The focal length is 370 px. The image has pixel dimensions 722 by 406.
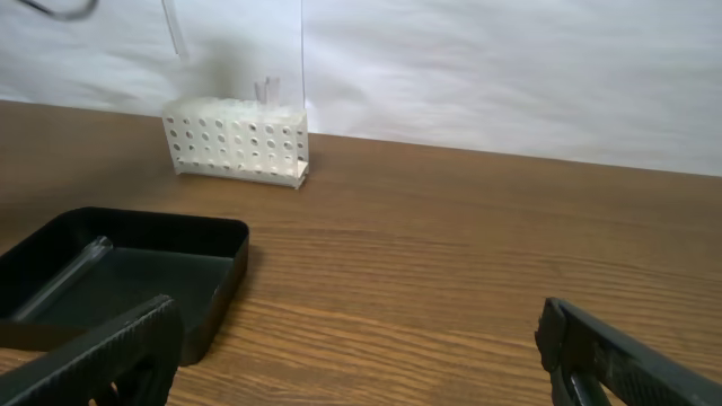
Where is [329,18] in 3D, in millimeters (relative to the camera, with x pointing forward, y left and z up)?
(554, 44, 283)

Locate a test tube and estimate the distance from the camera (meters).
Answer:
[271, 93], 0.619 meters

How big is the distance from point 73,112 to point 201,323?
663mm

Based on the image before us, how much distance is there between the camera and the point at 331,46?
1.888 feet

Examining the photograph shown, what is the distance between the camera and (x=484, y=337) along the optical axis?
306mm

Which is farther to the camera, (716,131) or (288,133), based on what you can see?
(716,131)

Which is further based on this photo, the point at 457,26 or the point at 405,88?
the point at 405,88

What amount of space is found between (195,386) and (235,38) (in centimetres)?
52.6

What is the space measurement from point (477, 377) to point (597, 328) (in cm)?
22.4

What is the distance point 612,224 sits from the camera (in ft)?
1.497

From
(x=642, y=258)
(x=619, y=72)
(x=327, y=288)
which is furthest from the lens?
(x=619, y=72)

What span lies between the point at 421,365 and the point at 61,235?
345 mm

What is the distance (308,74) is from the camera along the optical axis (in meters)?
0.605

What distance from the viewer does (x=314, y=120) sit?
2.119ft

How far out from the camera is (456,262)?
0.386m

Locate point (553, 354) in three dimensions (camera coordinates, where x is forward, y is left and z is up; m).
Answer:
(0.091, -0.048, -0.037)

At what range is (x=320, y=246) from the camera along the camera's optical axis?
1.301ft

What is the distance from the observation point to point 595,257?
402 millimetres
